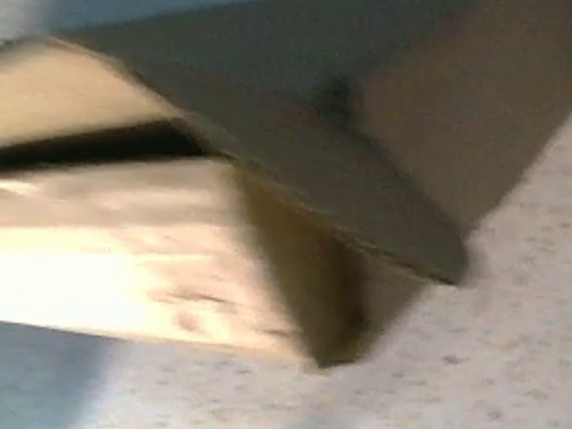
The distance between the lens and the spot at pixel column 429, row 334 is 0.30m.
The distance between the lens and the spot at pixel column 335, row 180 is 0.11m.
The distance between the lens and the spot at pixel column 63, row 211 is 0.14m.
